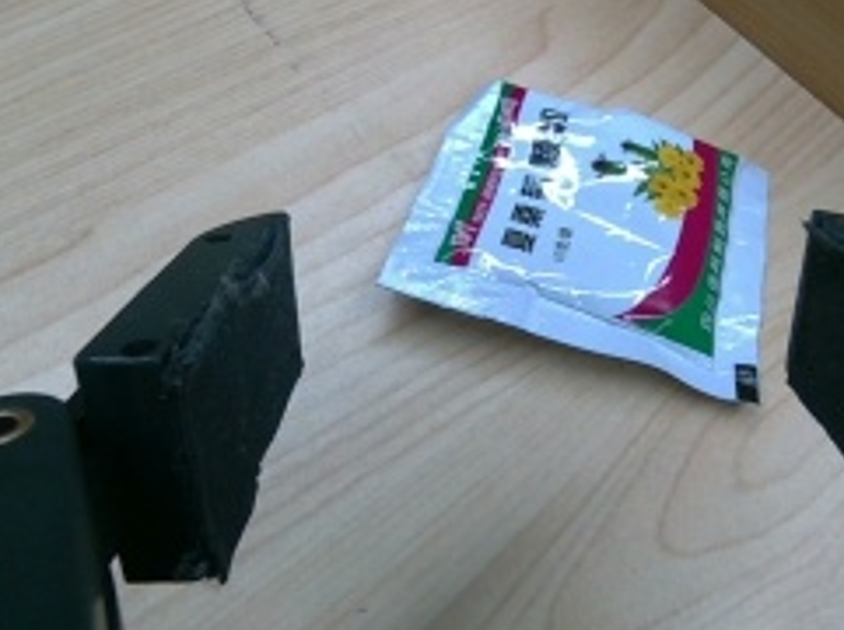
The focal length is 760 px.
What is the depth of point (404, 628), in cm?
13.8
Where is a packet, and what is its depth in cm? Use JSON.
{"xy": [583, 232], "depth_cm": 17.1}
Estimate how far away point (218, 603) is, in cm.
13.7
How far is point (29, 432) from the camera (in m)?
0.068
